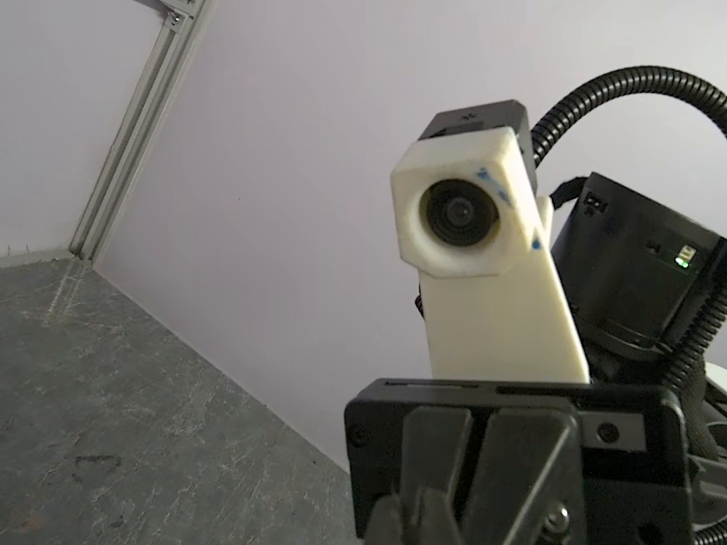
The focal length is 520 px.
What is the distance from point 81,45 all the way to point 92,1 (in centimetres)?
5.4

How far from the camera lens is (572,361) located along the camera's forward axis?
151mm

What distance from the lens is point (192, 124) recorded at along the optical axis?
2.560ft

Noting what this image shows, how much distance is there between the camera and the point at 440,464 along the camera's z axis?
0.13 metres

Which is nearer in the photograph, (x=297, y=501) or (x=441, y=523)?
(x=441, y=523)

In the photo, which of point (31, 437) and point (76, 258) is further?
point (76, 258)

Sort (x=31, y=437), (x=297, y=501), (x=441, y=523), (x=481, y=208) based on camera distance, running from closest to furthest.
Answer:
(x=441, y=523)
(x=481, y=208)
(x=31, y=437)
(x=297, y=501)

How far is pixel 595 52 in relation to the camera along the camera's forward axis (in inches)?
23.89

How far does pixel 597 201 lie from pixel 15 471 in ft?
1.71

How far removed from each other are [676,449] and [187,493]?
52.0cm

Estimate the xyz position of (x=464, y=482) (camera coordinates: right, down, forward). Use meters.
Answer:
(0.026, 0.050, 0.135)

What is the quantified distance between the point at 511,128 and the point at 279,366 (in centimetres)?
67.7

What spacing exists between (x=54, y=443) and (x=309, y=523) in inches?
10.62

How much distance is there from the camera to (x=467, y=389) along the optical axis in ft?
0.53

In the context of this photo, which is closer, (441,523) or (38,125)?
(441,523)

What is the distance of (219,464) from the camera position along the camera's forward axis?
61.0 centimetres

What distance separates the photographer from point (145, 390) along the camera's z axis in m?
0.65

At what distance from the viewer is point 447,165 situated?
126mm

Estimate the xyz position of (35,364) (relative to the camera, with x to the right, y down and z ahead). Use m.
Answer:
(-0.352, 0.090, 0.598)

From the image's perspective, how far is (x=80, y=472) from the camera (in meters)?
0.52

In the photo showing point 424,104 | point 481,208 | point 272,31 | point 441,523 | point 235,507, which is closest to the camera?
point 441,523

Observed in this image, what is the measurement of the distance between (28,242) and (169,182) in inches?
7.87

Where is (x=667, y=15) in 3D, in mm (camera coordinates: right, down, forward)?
(365, -289, 578)
